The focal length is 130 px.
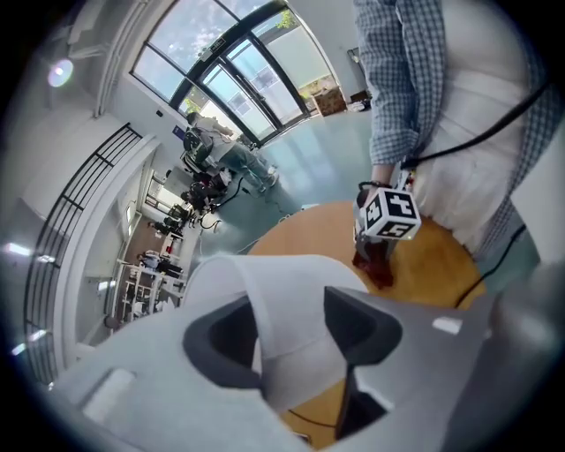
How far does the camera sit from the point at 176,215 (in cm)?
426.7

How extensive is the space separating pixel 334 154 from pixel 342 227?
5.006ft

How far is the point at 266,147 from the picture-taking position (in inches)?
112.39

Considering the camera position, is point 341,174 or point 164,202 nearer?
point 341,174

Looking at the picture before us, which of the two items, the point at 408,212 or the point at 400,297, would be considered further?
the point at 400,297

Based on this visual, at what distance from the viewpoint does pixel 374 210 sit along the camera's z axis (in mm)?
199

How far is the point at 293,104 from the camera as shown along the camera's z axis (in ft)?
7.441

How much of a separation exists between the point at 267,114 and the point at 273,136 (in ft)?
1.775

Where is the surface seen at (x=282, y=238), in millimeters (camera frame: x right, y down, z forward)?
(-19, 60, 548)

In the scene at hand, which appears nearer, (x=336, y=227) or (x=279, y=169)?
(x=336, y=227)

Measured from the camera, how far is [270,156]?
250.2 centimetres

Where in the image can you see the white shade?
(283, 290)

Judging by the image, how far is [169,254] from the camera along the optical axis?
4.213 metres

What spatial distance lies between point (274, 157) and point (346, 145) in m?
1.390

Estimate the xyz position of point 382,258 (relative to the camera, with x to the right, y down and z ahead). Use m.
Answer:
(0.245, 0.086, 0.289)

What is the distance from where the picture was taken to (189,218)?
4.294 metres

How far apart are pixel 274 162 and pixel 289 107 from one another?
1.442 m

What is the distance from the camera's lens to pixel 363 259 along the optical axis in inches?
13.04
